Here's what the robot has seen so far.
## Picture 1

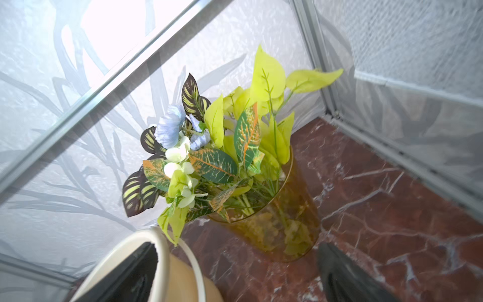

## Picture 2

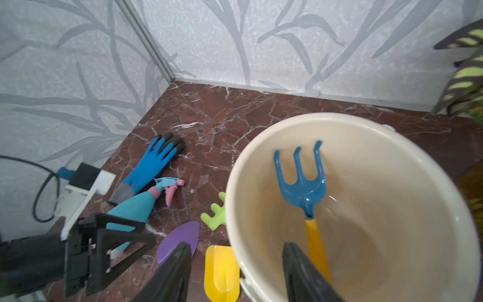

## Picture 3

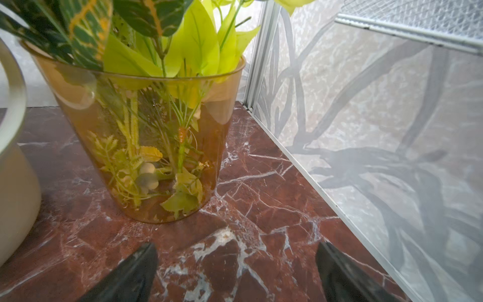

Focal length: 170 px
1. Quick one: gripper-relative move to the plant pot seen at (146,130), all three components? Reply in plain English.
6.6 cm left, 4.6 cm up and 5.4 cm forward to reach the plant pot seen at (146,130).
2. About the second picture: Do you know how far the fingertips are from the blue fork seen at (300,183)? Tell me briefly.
Approximately 19.7 cm.
